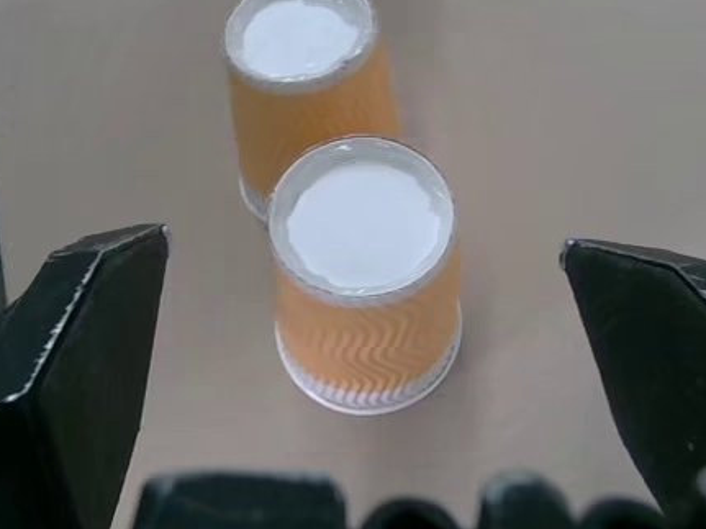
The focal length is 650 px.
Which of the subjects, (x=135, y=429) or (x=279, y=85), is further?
(x=279, y=85)

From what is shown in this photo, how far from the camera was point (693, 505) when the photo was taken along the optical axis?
0.056m

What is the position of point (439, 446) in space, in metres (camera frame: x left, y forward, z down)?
(-0.030, 0.234, 0.063)

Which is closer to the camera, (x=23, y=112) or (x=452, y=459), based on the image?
(x=452, y=459)

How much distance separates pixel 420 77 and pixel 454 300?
0.139m

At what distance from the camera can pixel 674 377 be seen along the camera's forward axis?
0.256 ft

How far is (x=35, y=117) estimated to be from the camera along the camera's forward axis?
0.306 metres

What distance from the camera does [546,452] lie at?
0.762 feet

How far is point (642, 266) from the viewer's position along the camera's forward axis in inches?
3.25

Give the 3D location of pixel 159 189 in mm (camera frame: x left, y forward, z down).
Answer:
(86, 285, -34)

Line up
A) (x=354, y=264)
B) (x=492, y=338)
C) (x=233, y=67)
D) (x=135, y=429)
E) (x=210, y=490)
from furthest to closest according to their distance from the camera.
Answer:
(x=492, y=338)
(x=233, y=67)
(x=354, y=264)
(x=135, y=429)
(x=210, y=490)

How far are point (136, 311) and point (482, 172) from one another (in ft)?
0.726

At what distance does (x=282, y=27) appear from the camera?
21.3 centimetres

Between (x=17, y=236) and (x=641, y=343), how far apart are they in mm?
265

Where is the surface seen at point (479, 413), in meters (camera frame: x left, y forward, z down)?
(-0.045, 0.238, 0.053)

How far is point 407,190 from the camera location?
0.182 metres

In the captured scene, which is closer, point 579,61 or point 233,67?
point 233,67

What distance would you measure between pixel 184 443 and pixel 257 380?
3.4 centimetres

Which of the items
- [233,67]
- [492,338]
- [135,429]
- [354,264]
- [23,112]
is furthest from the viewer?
[23,112]

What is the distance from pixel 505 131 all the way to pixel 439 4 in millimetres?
87

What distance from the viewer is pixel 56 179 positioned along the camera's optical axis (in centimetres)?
28.9

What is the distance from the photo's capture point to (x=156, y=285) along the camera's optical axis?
9.5 cm

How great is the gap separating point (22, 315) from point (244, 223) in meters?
0.212
